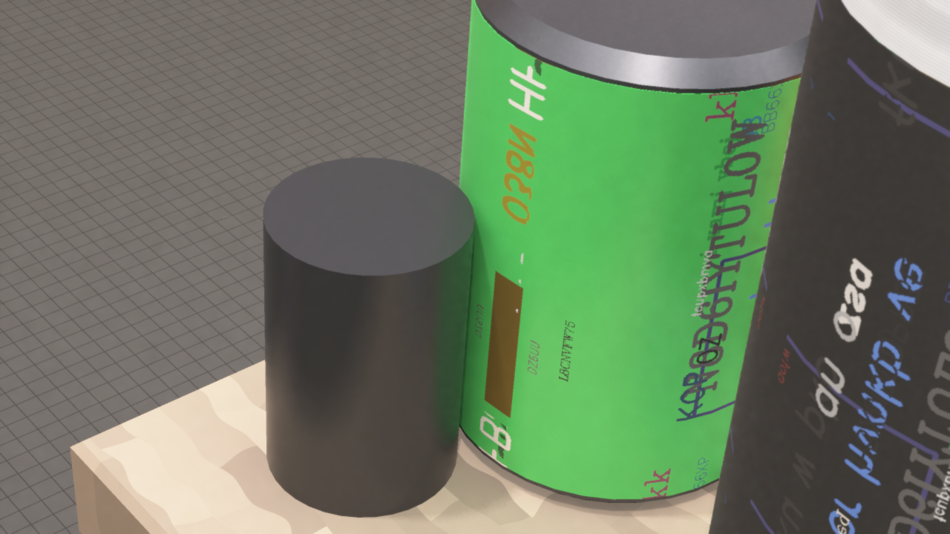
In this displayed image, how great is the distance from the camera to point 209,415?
0.374 m

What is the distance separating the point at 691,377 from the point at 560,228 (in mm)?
45

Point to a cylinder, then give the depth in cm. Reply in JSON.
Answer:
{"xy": [365, 333], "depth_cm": 32.1}

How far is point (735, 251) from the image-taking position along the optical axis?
31.9 centimetres

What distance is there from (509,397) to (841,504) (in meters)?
0.120

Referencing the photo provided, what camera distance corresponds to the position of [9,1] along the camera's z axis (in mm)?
2306

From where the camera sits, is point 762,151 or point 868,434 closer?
point 868,434

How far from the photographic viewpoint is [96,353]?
168.8 centimetres

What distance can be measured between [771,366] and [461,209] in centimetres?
10.2

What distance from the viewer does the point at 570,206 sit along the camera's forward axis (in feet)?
1.028

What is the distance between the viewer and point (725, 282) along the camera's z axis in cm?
32.3

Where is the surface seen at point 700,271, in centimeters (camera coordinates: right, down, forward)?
(4.4, 0.1, 31.9)

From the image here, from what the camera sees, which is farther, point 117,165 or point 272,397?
point 117,165

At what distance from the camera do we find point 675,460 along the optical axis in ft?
1.144

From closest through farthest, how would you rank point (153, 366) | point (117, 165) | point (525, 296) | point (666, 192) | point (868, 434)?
point (868, 434)
point (666, 192)
point (525, 296)
point (153, 366)
point (117, 165)

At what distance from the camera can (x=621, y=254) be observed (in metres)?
0.315

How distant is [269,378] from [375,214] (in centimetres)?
4.4

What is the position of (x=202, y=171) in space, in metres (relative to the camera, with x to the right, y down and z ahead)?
(-0.329, -0.115, 1.979)
